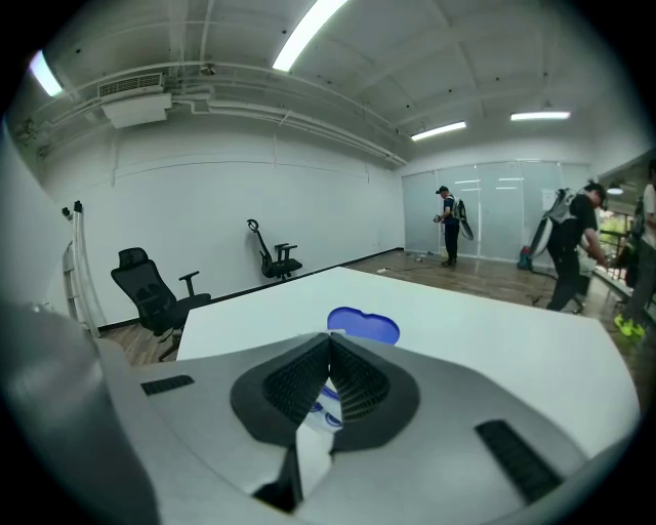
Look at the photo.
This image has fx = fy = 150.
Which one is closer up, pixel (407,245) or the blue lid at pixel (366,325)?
The blue lid at pixel (366,325).
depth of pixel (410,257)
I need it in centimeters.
361.7 centimeters.
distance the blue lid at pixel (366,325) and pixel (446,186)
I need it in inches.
182.9 inches.
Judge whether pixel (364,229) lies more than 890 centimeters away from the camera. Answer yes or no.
No.
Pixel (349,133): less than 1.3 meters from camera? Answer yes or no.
No.
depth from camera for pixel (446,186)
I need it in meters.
3.208 meters.
